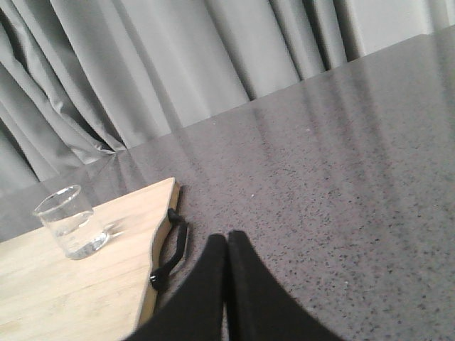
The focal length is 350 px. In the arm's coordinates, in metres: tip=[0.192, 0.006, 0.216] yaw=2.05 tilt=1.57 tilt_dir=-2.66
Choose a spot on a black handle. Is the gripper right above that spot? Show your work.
Black handle: pixel (183, 239)
Going straight down, the gripper lands: below the image
Error right in the image ≈ -0.081 m
Error up in the image ≈ 0.175 m
Image right, in the arm's axes = (cos(yaw), sin(yaw)) = (cos(2.05), sin(2.05)) = (-0.461, 0.887)
Image up, in the arm's axes = (-sin(yaw), cos(yaw)) = (-0.887, -0.461)
Move = error right * image right + error up * image up = -0.081 * (-0.461, 0.887) + 0.175 * (-0.887, -0.461) = (-0.118, -0.153) m
Target = tip + move = (0.192, 0.006) + (-0.118, -0.153) = (0.074, -0.147) m
Distance to move = sqrt((-0.118)^2 + (-0.153)^2) = 0.193 m
Lined up (within 0.02 m)? 0.193 >= 0.02, so no
